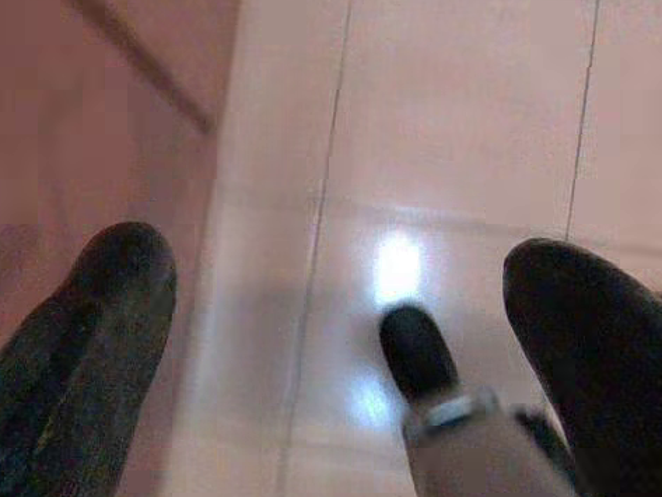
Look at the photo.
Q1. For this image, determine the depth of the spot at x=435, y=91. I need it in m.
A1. Approximately 0.67 metres.

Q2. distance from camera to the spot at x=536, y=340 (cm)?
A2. Approximately 9 centimetres.

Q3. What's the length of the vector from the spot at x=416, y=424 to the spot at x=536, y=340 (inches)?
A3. Approximately 11 inches.

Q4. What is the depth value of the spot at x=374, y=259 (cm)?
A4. Approximately 67 centimetres.

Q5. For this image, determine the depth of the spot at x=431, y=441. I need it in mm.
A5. Approximately 330 millimetres.

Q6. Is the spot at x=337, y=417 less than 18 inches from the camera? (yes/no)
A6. No.

